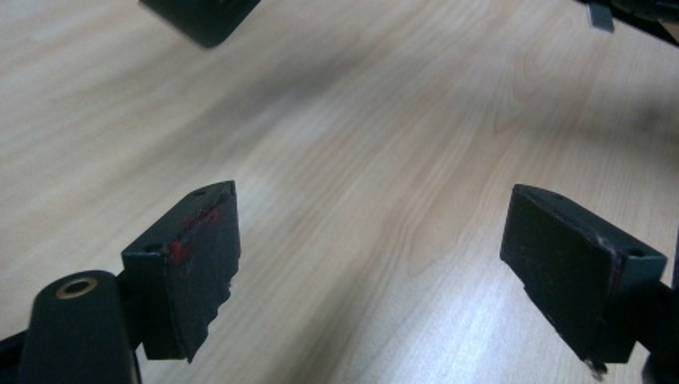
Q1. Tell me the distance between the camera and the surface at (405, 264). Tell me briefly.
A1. Roughly 7.1 in.

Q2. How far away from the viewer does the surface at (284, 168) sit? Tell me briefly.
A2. 7.9 in, roughly.

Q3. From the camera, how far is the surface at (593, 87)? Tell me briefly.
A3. Depth: 11.2 in.

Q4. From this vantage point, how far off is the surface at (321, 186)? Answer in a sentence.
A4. I'd say 7.8 in.

